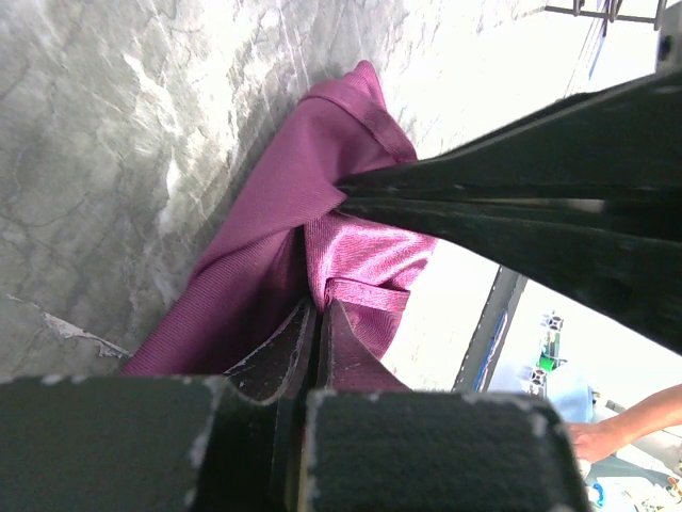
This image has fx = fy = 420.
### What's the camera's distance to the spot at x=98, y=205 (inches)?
3.6 inches.

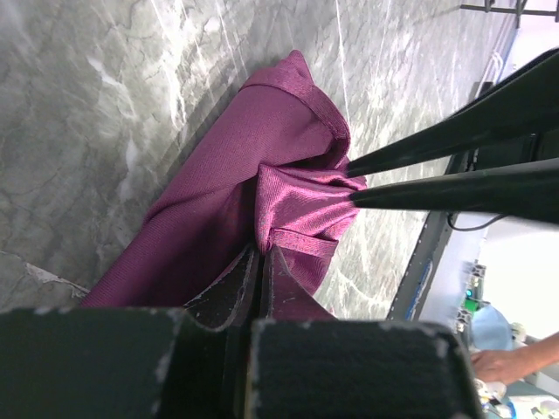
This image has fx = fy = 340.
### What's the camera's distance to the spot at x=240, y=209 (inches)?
5.3 inches.

